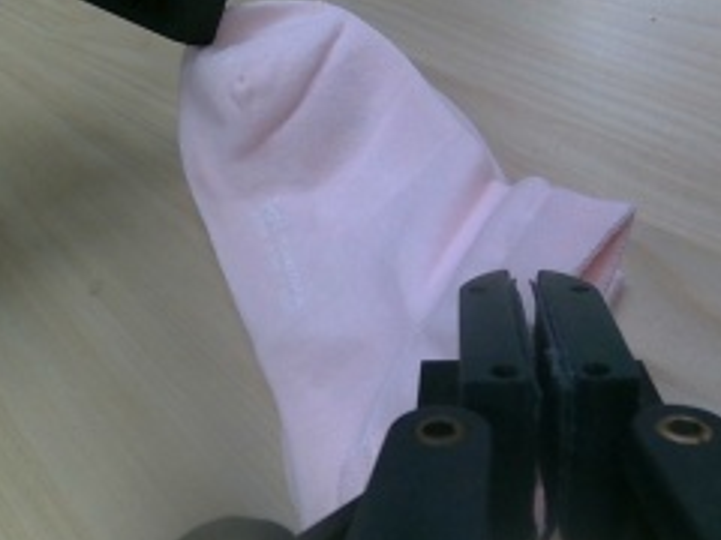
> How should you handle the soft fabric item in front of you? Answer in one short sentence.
Pinch a fold of the fabric gently and lift it slowly so it doesn't snag or stretch.
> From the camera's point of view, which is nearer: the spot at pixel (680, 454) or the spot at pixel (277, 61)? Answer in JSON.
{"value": "spot at pixel (680, 454)"}
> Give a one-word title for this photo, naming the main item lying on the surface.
Sock
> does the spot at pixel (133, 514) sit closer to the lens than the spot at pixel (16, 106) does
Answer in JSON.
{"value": true}
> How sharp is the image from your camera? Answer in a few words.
Somewhat soft and blurry
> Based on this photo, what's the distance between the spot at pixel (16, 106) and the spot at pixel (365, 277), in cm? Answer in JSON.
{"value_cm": 23.6}
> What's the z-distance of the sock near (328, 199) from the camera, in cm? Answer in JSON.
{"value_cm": 20.6}
